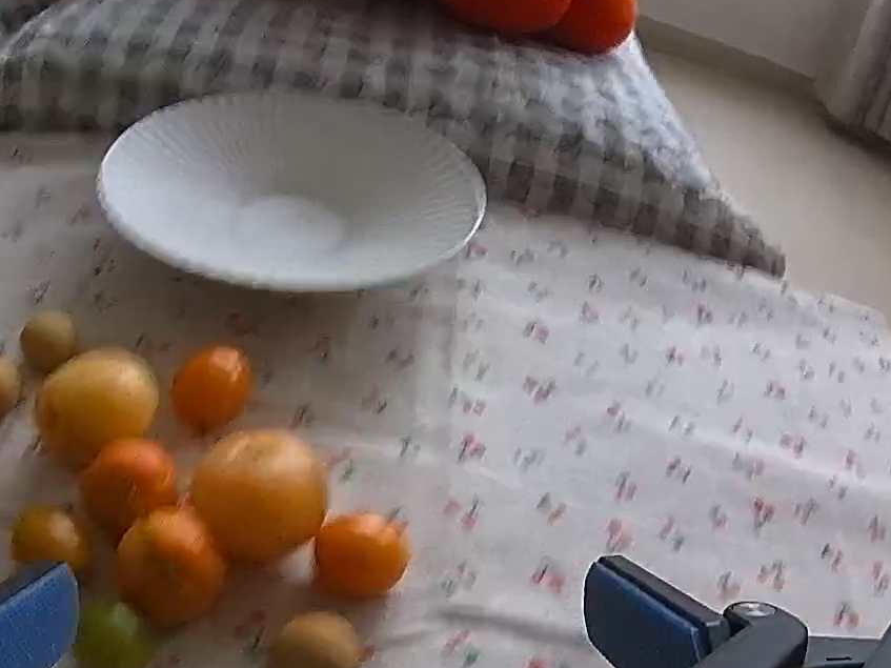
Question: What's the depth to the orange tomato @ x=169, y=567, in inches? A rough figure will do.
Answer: 10 in

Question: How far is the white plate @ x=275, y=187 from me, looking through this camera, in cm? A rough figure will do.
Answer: 47 cm

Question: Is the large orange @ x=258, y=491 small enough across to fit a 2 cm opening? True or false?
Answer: False

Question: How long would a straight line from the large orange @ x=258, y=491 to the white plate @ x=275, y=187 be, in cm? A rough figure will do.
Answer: 25 cm

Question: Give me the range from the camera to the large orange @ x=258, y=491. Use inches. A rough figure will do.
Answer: 11 in

